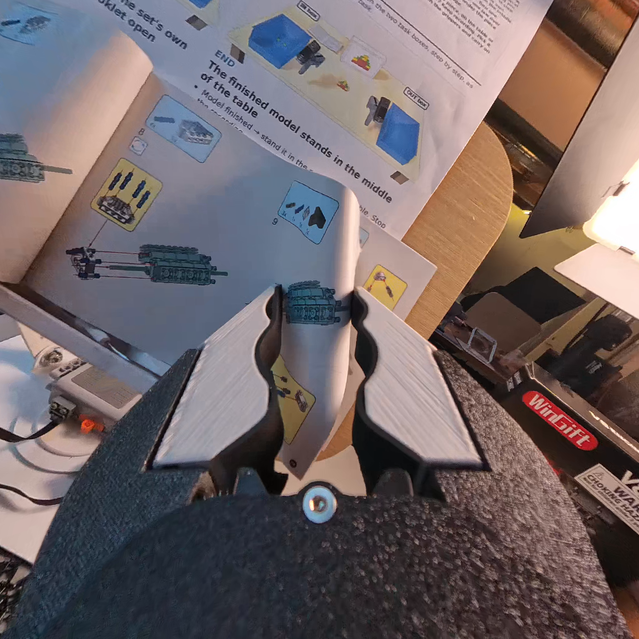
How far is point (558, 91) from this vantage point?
99.03 inches

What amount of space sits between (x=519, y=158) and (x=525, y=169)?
18.1 centimetres

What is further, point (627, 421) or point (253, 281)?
point (627, 421)

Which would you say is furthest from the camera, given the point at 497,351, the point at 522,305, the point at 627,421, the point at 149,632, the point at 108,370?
the point at 627,421

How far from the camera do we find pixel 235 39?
0.151 meters

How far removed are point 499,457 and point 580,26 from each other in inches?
129.66

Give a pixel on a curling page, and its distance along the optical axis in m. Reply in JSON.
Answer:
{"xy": [321, 244], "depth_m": 0.145}

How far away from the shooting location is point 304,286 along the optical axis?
0.447 ft

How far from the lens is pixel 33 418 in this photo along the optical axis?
23.5 cm

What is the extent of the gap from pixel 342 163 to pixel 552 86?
3670 millimetres

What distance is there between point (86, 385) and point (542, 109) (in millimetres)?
3919

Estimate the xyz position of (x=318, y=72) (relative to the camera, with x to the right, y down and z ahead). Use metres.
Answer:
(-0.001, -0.134, 0.157)

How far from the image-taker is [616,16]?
1928 millimetres

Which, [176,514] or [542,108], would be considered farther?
[542,108]

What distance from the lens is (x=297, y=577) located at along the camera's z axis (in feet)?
0.142

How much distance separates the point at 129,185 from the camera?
0.143 m

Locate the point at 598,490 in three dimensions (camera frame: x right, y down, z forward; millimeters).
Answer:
(272, 167, 283)

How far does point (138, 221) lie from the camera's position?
0.474ft
